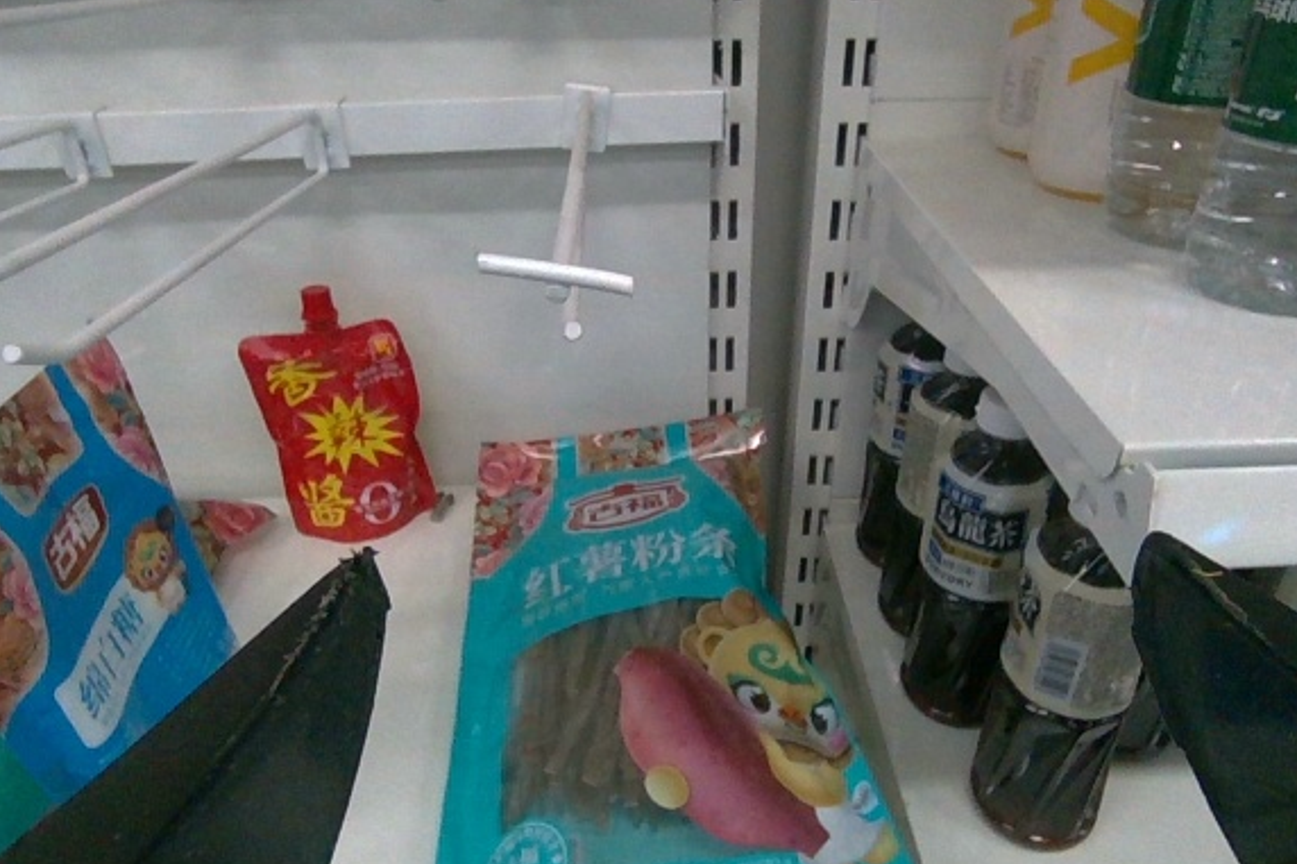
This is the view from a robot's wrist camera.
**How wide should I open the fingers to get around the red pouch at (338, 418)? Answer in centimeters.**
roughly 9.4 centimeters

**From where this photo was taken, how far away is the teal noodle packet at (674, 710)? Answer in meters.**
Its depth is about 0.416 meters.

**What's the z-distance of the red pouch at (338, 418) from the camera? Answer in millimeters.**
Somewhere near 567 millimeters.

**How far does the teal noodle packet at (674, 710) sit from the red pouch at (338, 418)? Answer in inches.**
Looks like 11.3 inches.

